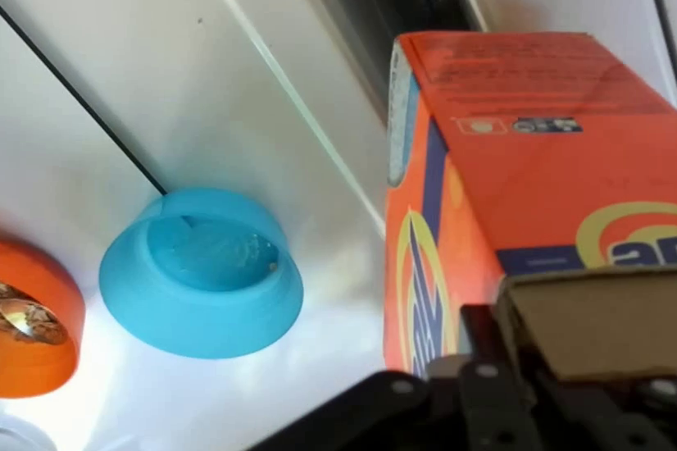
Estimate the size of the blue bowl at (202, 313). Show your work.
True span ≈ 12.2 cm
Edge pixels: (109, 312), (288, 244)
Span in the image = √((288 − 109)² + (312 − 244)²) = 191 px
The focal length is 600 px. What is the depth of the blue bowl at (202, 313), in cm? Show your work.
Distance from the camera = focal length × true span / span in the image = 600 × 12.2 / 191 = 38.3 cm
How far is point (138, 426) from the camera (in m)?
0.532
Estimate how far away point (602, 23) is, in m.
0.320
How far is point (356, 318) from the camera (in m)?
0.454
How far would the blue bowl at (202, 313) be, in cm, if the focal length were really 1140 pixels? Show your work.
Distance from the camera = focal length × true span / span in the image = 1140 × 12.2 / 191 = 72.8 cm
